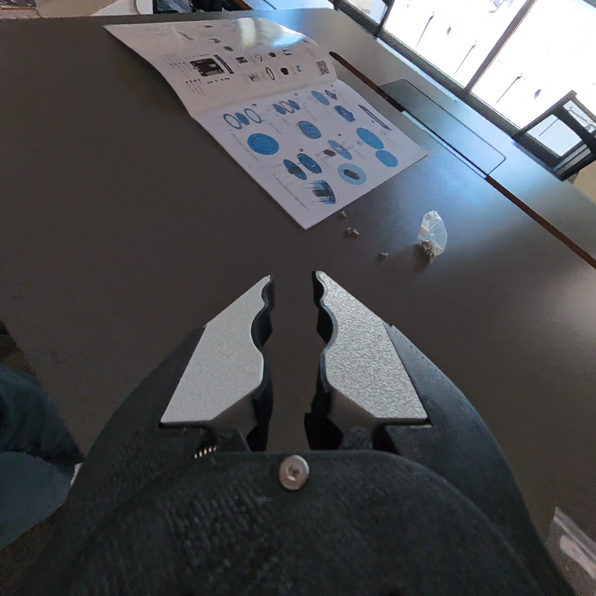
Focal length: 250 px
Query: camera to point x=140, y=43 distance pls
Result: 33.1 cm
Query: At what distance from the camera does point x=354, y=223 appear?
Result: 29.5 cm
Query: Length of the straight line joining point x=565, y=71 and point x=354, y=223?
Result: 350.5 cm
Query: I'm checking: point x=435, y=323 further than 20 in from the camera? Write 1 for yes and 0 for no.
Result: 0
